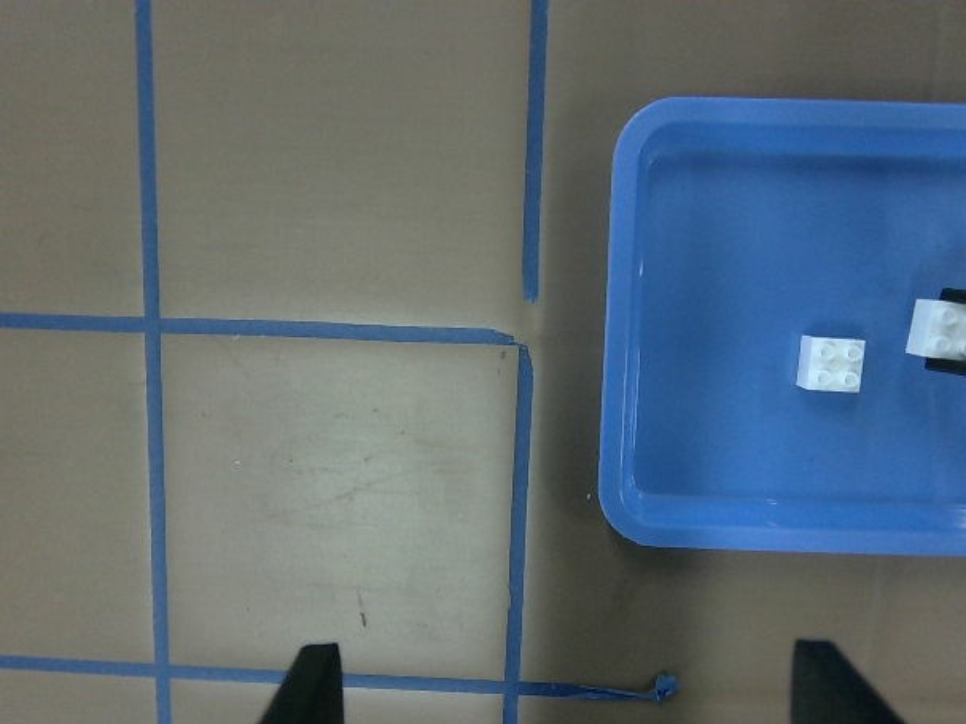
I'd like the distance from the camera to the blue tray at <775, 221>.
45.5 centimeters
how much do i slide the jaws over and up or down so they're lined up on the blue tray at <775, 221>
14.7 centimeters right / 12.4 centimeters up
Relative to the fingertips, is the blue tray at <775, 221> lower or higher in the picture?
higher
